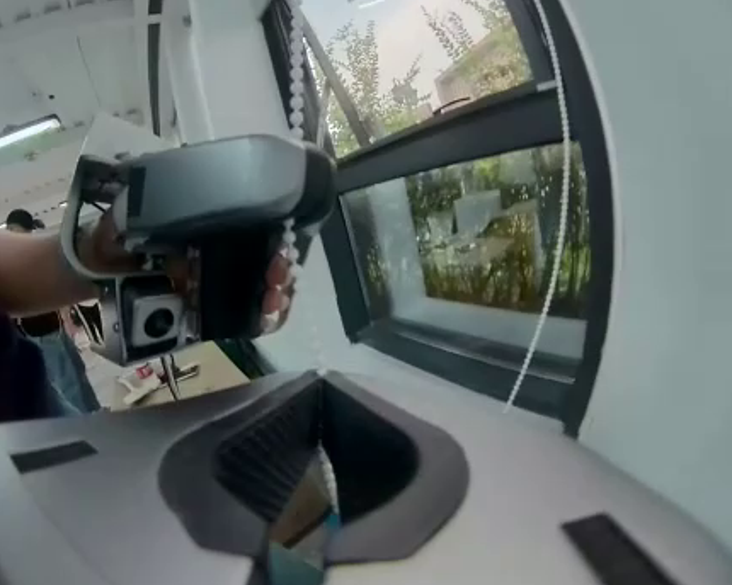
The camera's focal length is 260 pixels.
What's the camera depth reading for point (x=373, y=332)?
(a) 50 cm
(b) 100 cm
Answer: (b)
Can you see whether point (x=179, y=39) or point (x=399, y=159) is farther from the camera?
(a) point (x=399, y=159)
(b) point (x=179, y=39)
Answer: (b)
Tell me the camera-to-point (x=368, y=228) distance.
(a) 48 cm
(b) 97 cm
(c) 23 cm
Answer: (b)
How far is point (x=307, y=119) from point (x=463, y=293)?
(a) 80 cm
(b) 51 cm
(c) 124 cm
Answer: (a)
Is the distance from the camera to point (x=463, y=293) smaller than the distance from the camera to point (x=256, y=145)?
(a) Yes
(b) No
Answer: (b)
